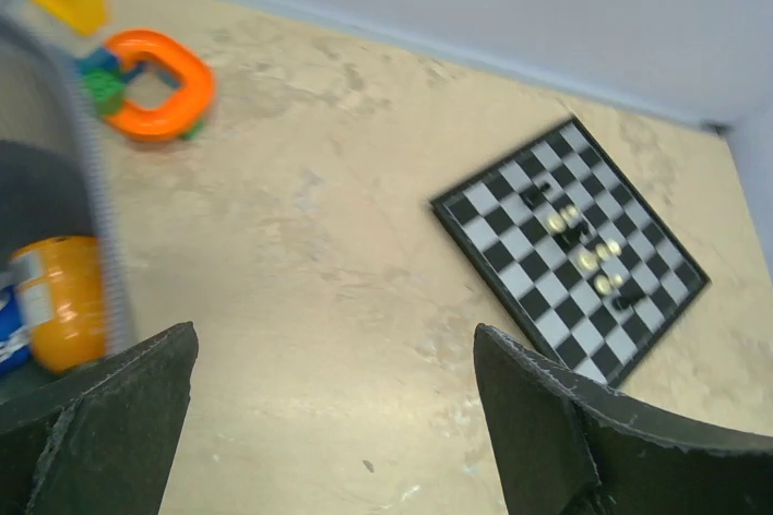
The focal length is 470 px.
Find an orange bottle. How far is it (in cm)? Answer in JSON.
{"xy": [55, 264], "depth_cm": 32.6}
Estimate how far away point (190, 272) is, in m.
0.480
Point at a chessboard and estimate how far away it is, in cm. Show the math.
Position in the image: (592, 274)
Edges: (497, 160), (651, 347)
Size in the image = √((651 − 497)² + (347 − 160)²) = 242 px
Physical size ≈ 31.1 cm
Depth = focal length × physical size / size in the image = 470 × 31.1 / 242 = 60.4 cm
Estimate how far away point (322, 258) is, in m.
0.528
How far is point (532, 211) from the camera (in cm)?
61.5
